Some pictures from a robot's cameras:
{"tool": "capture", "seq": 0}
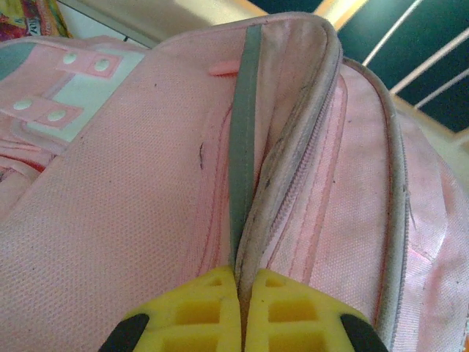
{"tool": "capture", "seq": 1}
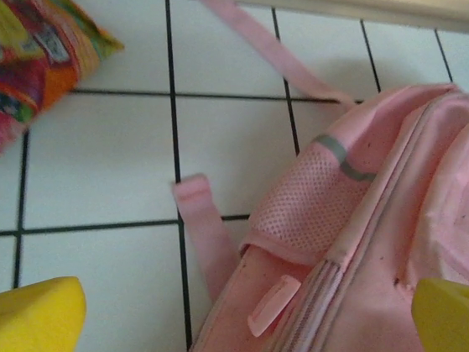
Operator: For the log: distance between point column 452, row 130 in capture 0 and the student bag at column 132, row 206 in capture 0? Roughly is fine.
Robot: 23 inches
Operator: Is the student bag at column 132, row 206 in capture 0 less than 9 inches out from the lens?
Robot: yes
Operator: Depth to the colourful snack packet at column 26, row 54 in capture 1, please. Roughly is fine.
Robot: 8 inches
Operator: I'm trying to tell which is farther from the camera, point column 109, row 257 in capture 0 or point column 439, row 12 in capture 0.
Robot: point column 439, row 12 in capture 0
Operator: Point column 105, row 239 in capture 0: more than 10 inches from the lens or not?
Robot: no
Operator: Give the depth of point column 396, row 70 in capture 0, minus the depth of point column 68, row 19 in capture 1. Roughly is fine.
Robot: 8 inches
